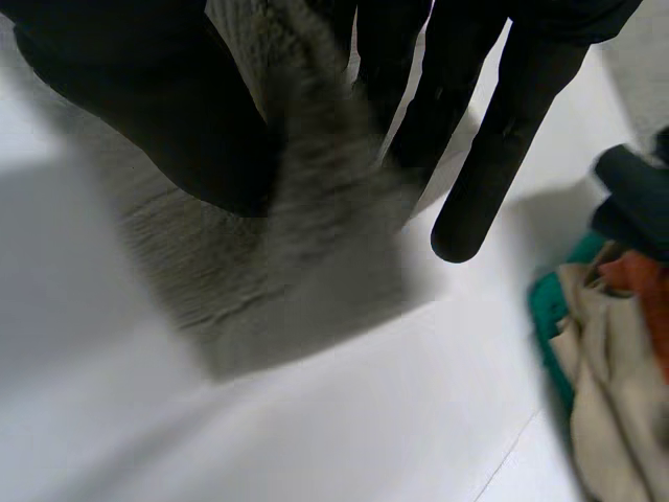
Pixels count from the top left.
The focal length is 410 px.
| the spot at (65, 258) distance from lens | 15.3 centimeters. |
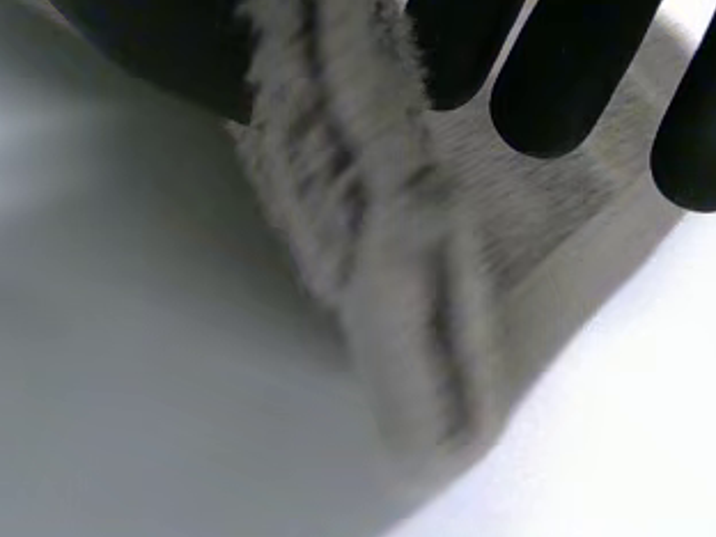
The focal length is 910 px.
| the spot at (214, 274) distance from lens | 16.5 centimeters. |
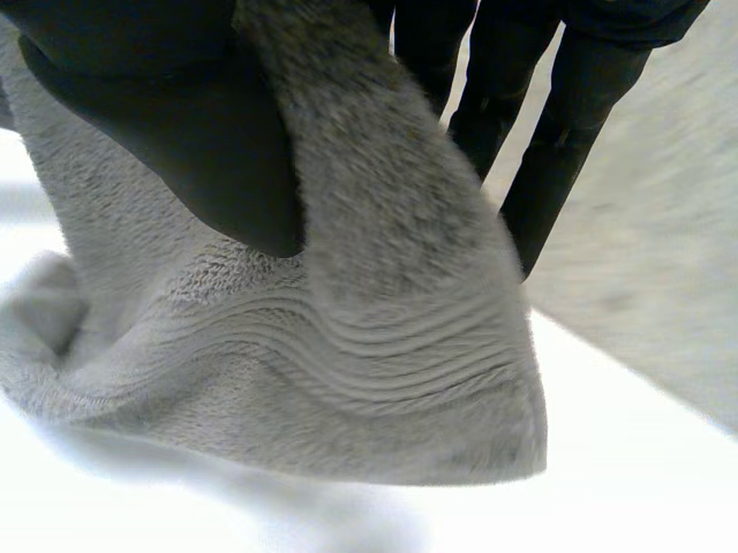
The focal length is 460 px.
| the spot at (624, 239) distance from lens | 56.3 centimeters. |
